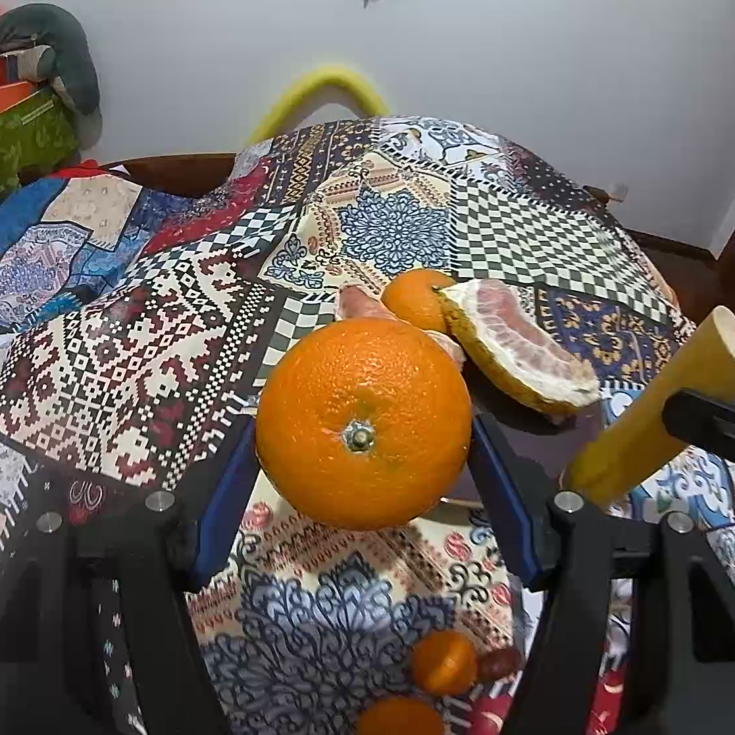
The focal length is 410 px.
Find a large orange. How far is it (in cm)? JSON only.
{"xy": [363, 421], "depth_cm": 9.5}
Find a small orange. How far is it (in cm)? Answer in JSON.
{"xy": [410, 296], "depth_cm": 27.1}
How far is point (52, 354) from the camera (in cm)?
22.2
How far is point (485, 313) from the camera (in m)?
0.246
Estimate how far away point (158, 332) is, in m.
0.249
